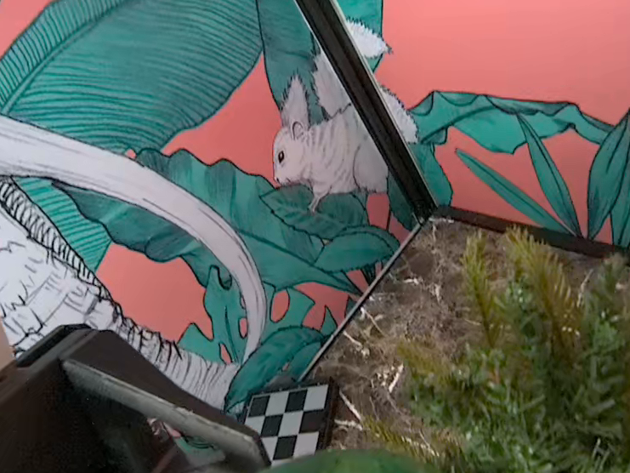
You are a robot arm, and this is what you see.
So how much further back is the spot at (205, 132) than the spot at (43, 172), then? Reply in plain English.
Depth difference is 10.1 centimetres.

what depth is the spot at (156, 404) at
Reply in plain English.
I'd estimate 17.3 centimetres.

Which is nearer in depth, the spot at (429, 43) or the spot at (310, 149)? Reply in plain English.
The spot at (429, 43) is nearer the lens.

